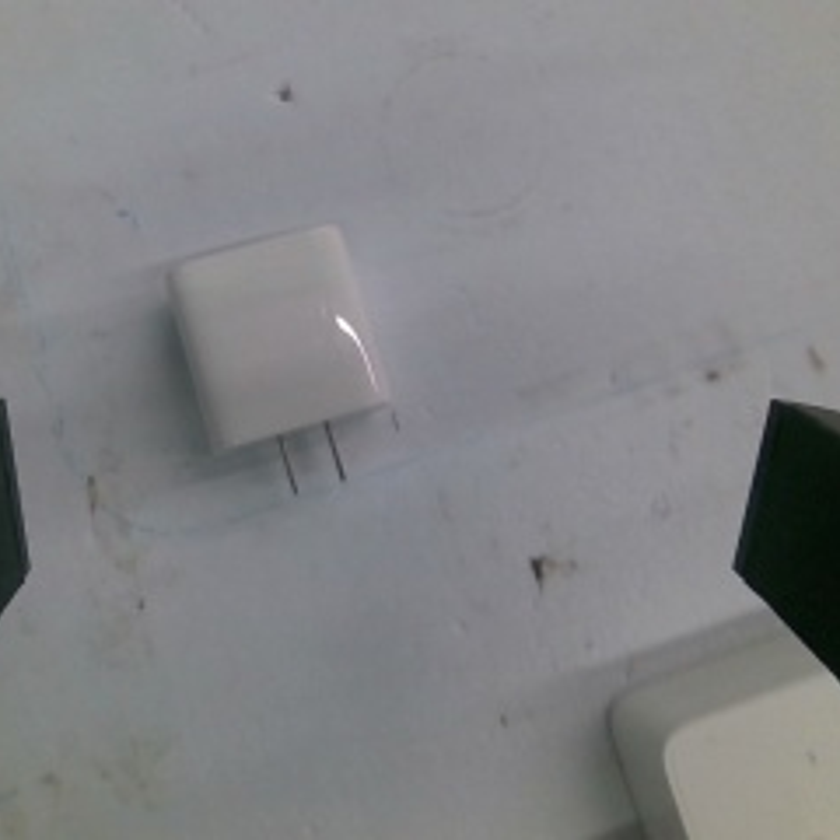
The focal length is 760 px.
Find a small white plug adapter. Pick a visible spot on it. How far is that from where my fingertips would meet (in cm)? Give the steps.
Where the fingertips would meet: pixel (376, 470), depth ≈ 11.4 cm
Small white plug adapter: pixel (278, 358), depth ≈ 18.9 cm
Forward = object depth - fingertip depth = 18.9 - 11.4 = 7.5 cm
Right of the fingertips ≈ -1.8 cm
Down from the fingertips ≈ -2.3 cm
Distance = √(forward² + right² + down²) = √(7.5² + (-1.8)² + (-2.3)²) = 8.0 cm
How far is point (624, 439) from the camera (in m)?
0.218
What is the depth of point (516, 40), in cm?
22.9
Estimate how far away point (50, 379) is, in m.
0.212
